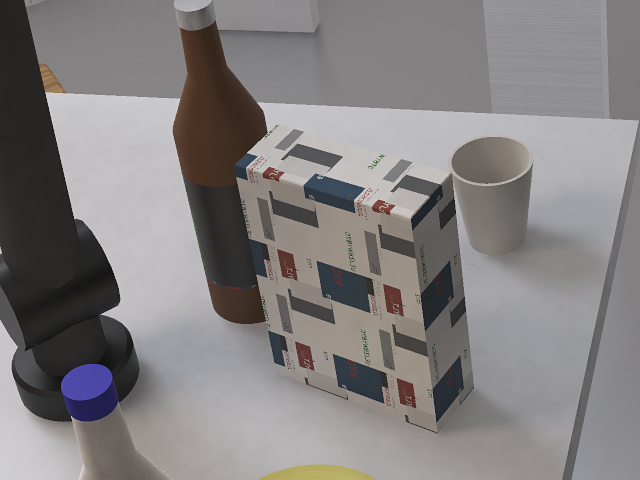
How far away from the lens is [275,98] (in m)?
3.37

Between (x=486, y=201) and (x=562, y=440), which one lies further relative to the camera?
(x=486, y=201)

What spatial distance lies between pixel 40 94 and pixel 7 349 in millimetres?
341

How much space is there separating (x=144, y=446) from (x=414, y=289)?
0.28 m

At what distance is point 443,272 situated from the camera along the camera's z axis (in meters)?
1.22

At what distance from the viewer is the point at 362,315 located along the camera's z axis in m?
1.25

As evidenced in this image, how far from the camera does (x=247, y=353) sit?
54.89 inches

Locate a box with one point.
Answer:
(359, 273)

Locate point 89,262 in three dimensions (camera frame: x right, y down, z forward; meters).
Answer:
(-0.182, 0.018, 1.301)

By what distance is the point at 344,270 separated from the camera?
1.23m

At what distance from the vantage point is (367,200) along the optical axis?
1.18m

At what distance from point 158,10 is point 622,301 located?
4.698 ft

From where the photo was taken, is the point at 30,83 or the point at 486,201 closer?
the point at 30,83

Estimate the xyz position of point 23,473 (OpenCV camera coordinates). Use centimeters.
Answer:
(-23.8, 18.7, 131.9)

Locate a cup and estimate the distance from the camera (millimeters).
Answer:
(495,203), 1404 millimeters

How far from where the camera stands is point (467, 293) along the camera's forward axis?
55.76 inches

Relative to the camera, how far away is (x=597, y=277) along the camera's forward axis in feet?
4.63

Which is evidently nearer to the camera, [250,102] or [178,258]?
[250,102]

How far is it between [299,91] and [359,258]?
2.19m
